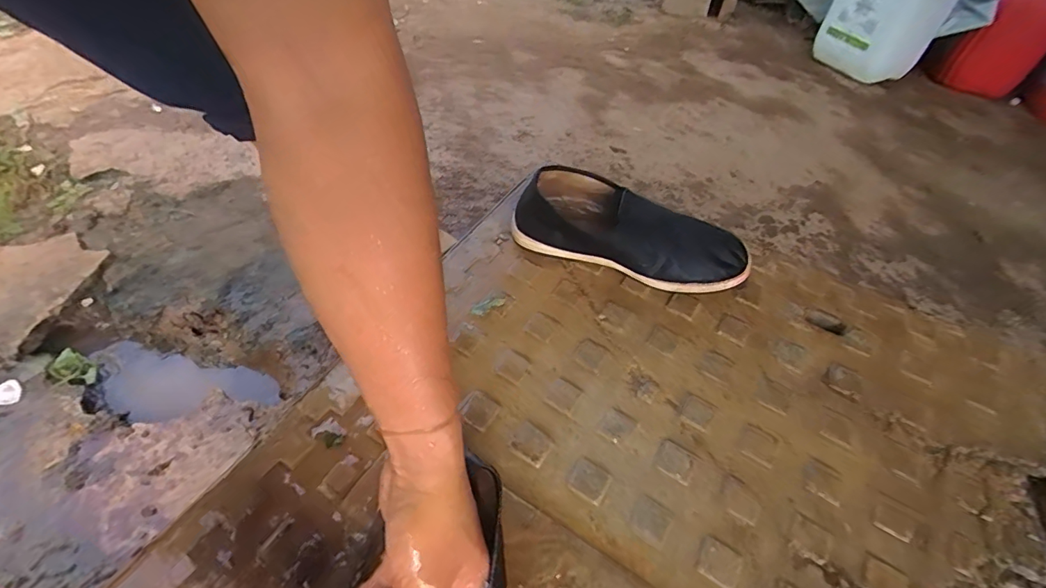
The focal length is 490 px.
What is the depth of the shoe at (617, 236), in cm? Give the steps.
Edge pixels: (518, 200), (750, 270)
Physical size parallel to the image plane ≈ 26.1 cm
Size in the image = sqrt((750 - 518)^2 + (270 - 200)^2) = 242 px
Depth = focal length * physical size / size in the image = 490 * 26.1 / 242 = 52.8 cm
